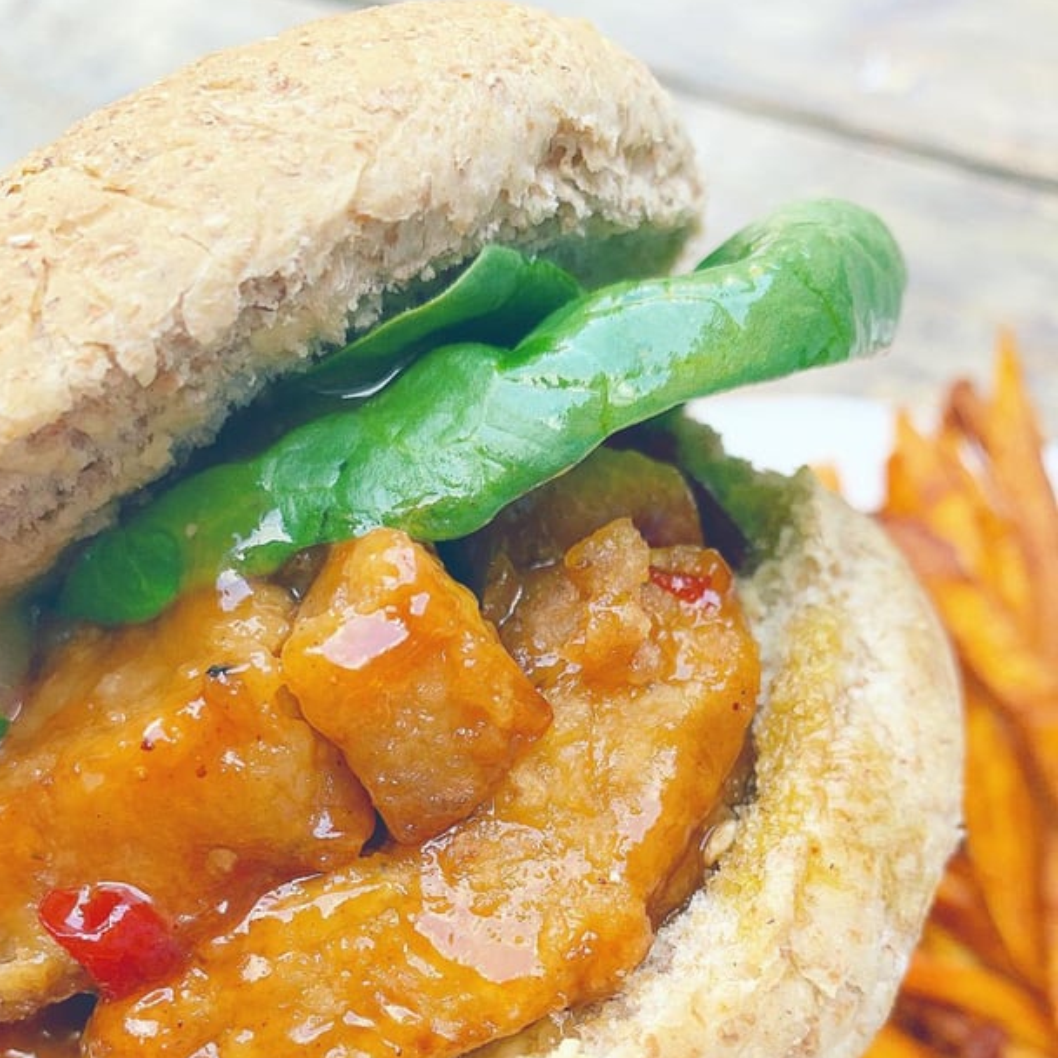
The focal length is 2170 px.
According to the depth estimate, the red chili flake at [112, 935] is 201 mm from the camera.
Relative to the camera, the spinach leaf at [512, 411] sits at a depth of 196 mm.
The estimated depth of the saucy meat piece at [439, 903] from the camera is 200 mm.
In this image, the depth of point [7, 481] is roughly 190 mm.
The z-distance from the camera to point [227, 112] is 194 mm.
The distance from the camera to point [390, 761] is 198 mm.
